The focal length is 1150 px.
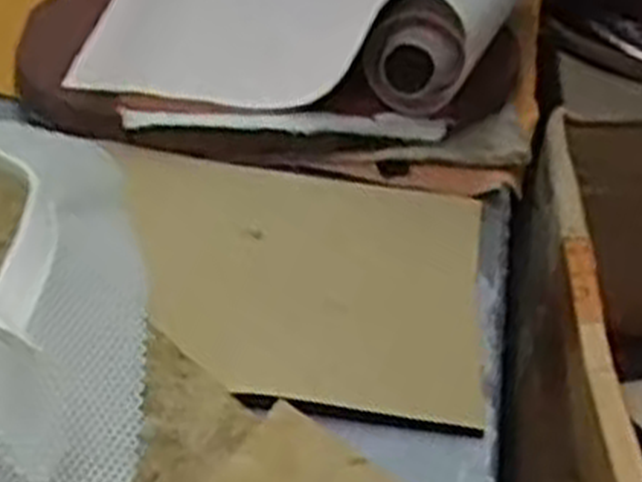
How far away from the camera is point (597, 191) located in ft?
2.445

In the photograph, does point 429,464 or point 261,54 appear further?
point 261,54

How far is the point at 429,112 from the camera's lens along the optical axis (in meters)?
0.678

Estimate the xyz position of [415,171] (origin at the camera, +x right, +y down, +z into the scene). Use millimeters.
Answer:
(54, -40, 667)

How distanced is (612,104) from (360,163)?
2.406 feet

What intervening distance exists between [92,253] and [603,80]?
2.868 ft

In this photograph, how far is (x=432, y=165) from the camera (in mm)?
669

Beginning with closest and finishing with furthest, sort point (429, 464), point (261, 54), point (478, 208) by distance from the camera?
point (429, 464) → point (478, 208) → point (261, 54)

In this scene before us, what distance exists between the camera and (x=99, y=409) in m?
0.479

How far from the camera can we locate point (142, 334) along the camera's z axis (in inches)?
20.65

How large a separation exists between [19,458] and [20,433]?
0.036 ft

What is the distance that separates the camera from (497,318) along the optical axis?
575mm

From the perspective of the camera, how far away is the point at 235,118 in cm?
66.6

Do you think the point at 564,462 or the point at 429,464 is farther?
the point at 564,462

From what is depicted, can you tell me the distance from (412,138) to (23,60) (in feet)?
0.792

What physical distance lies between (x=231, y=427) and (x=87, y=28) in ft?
1.065

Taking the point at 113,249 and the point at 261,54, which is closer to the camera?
the point at 113,249

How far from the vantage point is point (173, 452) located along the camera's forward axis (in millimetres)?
477

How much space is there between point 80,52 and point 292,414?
1.026 ft

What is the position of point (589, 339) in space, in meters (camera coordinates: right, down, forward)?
(0.122, 0.045, 0.529)

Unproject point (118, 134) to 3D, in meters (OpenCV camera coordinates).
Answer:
(-0.116, -0.061, 0.656)

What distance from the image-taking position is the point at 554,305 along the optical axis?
0.618 meters

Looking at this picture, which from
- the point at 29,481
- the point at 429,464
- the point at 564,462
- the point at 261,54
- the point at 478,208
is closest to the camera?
the point at 29,481
